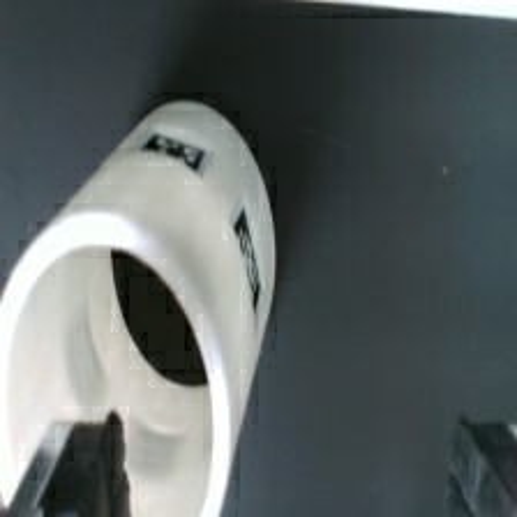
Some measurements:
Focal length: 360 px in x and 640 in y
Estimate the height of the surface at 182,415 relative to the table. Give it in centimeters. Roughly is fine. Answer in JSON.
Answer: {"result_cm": 3}
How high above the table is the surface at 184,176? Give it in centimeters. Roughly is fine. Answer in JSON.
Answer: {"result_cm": 7}
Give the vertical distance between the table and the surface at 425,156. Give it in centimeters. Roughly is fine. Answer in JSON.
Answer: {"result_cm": 0}
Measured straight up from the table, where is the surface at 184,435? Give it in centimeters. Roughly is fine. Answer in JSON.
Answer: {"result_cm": 4}
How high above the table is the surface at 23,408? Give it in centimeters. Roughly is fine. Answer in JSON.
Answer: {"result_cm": 9}
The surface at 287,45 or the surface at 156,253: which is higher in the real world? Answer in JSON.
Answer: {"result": "surface at 156,253"}
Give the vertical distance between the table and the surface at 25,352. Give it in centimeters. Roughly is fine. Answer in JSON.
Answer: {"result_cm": 9}
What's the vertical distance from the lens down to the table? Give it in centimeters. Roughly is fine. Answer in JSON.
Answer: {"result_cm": 19}
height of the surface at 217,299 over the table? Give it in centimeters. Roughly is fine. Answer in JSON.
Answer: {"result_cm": 9}
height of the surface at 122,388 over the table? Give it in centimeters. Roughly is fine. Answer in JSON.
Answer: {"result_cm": 3}
